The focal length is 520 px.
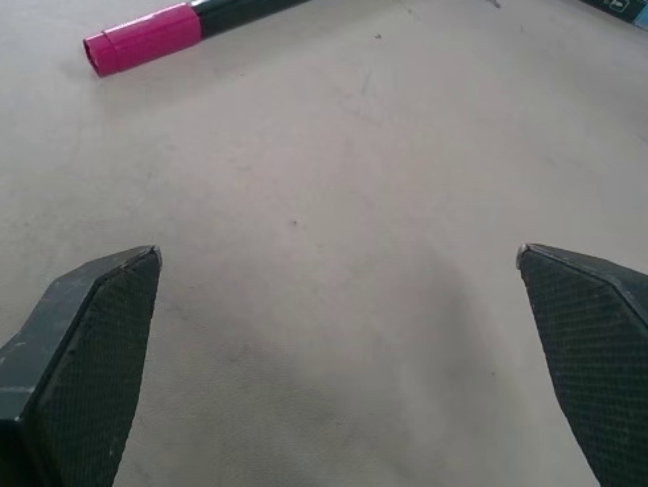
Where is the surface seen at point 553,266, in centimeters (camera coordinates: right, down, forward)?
(3.9, 0.4, 9.1)

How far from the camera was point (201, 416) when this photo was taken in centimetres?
9.5

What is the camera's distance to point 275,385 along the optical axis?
10.1cm

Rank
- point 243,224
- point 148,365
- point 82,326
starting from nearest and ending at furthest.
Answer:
point 82,326 < point 148,365 < point 243,224

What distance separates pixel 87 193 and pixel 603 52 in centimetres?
17.2

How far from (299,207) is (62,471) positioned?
3.01 inches

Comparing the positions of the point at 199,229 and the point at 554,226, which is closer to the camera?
the point at 199,229

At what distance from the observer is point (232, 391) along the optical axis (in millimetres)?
99

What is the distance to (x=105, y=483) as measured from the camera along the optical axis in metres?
0.071

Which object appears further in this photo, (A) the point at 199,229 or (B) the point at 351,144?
(B) the point at 351,144

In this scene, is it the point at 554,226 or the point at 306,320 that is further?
the point at 554,226

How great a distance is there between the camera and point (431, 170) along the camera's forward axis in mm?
137

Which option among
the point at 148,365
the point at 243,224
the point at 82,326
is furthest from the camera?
the point at 243,224

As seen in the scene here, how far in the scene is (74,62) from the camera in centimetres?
12.8

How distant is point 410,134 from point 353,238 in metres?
0.038

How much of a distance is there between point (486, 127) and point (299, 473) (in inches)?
4.14

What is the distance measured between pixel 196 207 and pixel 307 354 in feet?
0.135

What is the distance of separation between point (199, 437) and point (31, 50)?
0.105 meters

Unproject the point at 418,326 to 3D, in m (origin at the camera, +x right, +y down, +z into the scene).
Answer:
(0.020, 0.018, 0.114)

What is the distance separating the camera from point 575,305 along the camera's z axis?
0.084 m

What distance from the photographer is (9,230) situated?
104mm

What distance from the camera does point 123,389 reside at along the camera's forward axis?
3.19 inches

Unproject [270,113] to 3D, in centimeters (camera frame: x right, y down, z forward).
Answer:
(-1.4, -3.4, 13.4)
